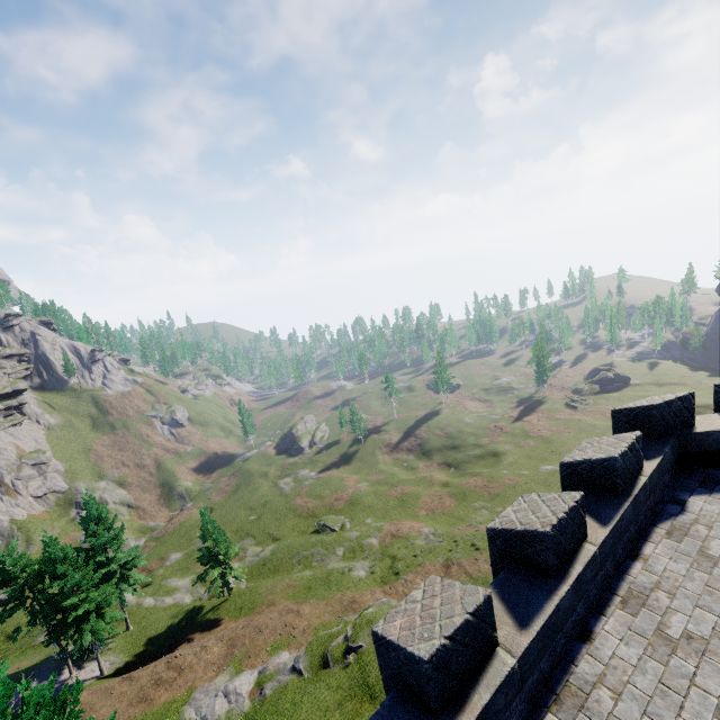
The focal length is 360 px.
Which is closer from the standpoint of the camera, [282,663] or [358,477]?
[282,663]

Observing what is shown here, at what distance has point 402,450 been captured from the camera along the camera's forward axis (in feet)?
256

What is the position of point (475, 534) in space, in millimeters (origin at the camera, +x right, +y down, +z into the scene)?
(13113, 19893, 40938)

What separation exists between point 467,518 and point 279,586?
25.1 m

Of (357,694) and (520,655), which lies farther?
(357,694)

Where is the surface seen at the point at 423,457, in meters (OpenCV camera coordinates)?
(13.13, 20.10, 74.38)

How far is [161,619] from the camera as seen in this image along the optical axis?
121ft

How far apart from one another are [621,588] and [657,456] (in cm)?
353

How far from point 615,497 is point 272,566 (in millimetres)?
46454

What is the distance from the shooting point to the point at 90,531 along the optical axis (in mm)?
34156

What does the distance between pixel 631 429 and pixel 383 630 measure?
869cm

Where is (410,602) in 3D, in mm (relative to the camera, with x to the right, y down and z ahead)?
(767, 3714, 5516)

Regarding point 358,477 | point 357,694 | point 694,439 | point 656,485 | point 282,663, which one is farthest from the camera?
point 358,477

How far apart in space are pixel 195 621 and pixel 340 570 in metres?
14.8

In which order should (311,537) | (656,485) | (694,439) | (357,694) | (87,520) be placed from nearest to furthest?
(656,485) → (694,439) → (357,694) → (87,520) → (311,537)

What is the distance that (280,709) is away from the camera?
21.1m

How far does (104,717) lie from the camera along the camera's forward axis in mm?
25703

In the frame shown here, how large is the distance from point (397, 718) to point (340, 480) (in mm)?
65547

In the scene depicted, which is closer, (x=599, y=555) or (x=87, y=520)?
(x=599, y=555)

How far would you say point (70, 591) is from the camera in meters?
28.0

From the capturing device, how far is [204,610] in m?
36.5

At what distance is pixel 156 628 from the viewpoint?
35.4 m

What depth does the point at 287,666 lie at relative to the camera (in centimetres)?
2569
